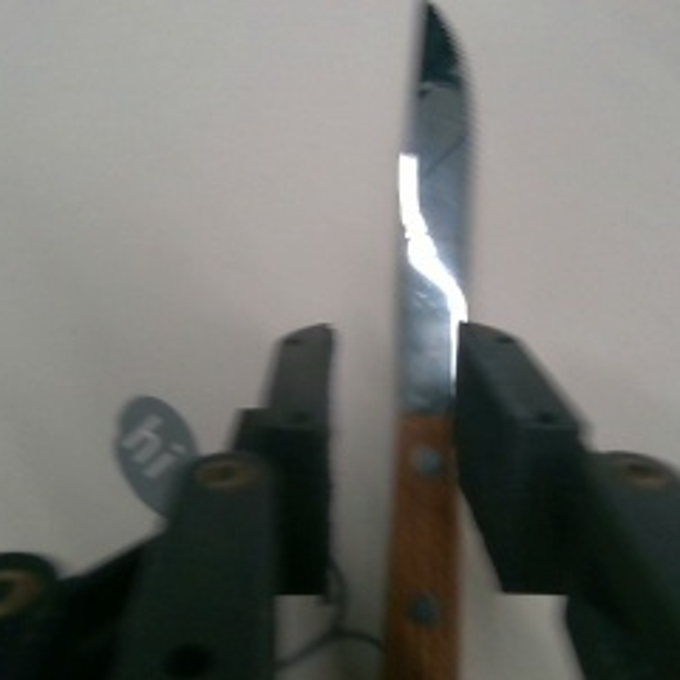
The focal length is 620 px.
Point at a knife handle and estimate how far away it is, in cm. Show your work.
Pixel: (423, 573)
Opposite edges: (392, 546), (457, 546)
Apparent size = 457 - 392 = 65 px
Real size ~ 1.1 cm
Depth = focal length * real size / apparent size = 620 * 1.1 / 65 = 10.5 cm
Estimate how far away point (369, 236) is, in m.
0.148
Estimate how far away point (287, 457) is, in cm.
7.6
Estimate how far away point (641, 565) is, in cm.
5.6
